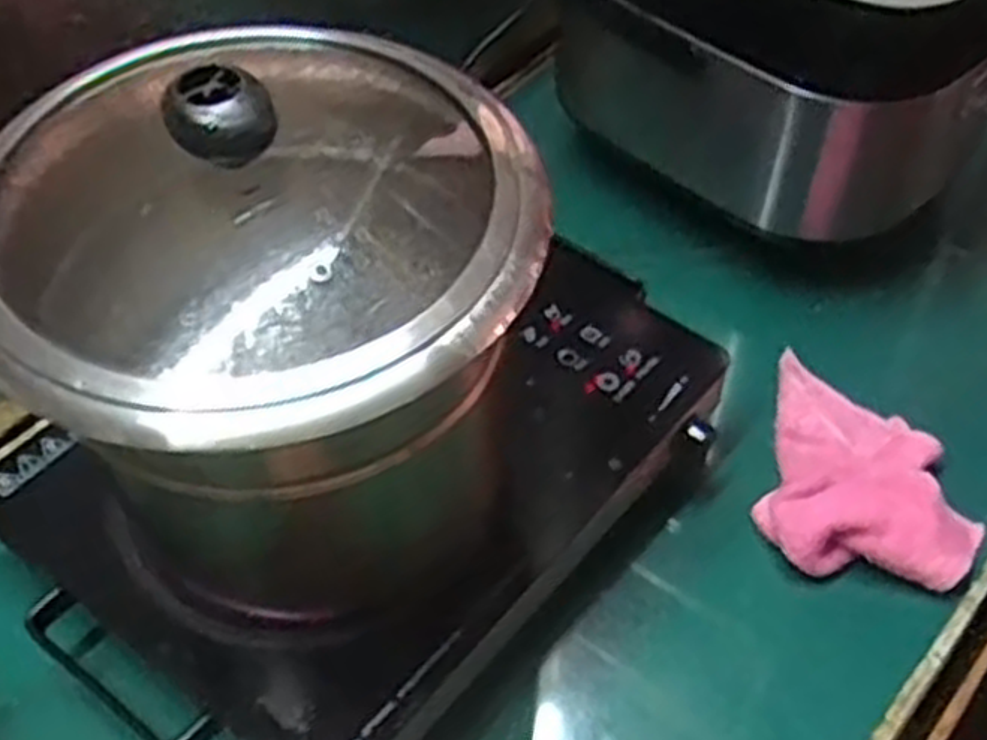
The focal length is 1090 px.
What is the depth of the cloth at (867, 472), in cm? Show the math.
Opposite edges: (774, 425), (980, 549)
True size ≈ 16.2 cm
Apparent size = √((980 − 774)² + (549 − 425)²) = 240 px
Distance = focal length × true size ÷ apparent size = 1090 × 16.2 ÷ 240 = 73.6 cm
